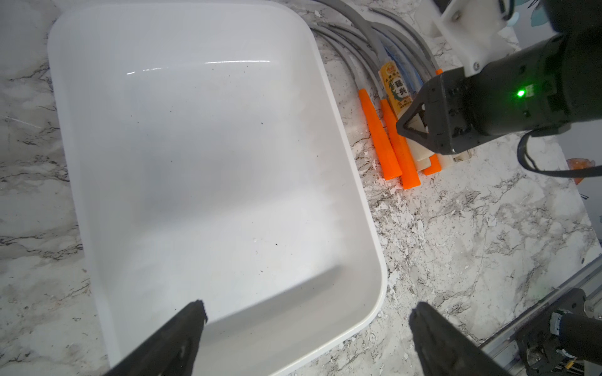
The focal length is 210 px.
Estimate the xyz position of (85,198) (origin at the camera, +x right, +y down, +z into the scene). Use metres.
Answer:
(-0.167, 0.006, 0.161)

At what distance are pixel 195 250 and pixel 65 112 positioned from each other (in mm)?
158

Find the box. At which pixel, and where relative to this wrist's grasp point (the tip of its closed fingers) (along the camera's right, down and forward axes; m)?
(195,162), offset (-0.130, -0.082, 0.160)

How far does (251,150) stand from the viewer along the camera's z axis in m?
0.276

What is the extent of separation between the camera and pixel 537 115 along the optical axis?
128mm

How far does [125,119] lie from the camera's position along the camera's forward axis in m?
0.242

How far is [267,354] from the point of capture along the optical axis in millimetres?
208

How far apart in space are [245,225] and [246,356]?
4.99 inches

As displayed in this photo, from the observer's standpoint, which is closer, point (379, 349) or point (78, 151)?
point (78, 151)

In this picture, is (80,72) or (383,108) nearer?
(80,72)

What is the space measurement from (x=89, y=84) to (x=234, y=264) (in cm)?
22.8

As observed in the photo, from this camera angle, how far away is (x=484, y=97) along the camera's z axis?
15.5cm

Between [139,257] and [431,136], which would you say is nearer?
[431,136]

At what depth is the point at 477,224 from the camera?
37.6 centimetres

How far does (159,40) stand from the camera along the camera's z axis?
237 millimetres

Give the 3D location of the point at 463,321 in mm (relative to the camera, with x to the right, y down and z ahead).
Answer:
(258, 196, 337)

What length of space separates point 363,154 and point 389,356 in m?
0.275

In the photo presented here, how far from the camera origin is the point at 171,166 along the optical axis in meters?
0.248
